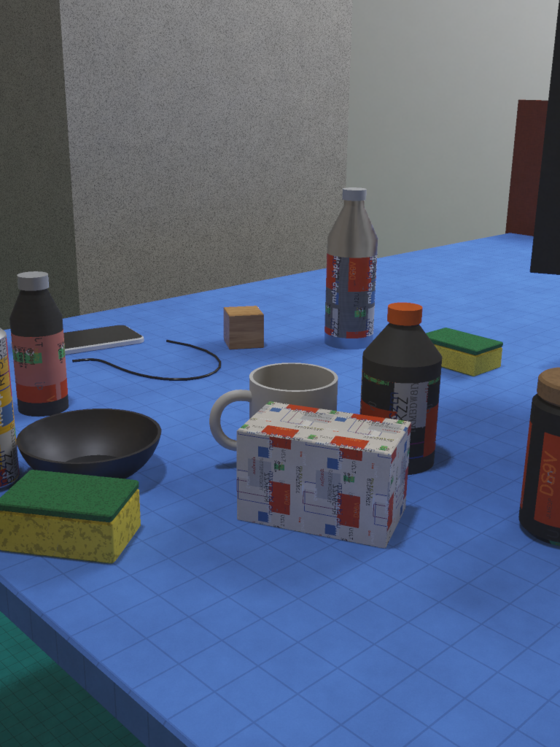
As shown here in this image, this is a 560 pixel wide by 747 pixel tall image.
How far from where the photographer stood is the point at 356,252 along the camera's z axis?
106.5cm

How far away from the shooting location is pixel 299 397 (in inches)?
28.14

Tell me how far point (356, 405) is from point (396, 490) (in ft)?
0.903

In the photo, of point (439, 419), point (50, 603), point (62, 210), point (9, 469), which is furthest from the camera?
point (62, 210)

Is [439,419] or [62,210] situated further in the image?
[62,210]

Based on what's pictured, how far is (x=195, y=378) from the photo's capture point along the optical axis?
0.984 meters

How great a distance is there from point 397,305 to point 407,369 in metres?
0.060

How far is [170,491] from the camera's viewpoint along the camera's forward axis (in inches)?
28.16

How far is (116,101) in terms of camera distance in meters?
1.635

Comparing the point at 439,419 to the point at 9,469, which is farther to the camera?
the point at 439,419

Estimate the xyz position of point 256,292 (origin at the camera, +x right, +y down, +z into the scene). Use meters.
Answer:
(-0.039, -0.133, 1.401)

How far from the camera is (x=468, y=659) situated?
20.08 inches

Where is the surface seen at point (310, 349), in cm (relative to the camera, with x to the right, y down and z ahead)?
(4.0, -3.2, 110.6)

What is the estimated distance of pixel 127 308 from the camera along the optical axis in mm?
1291

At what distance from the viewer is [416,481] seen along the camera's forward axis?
739mm

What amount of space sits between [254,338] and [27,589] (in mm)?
577

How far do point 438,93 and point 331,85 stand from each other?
117.2cm
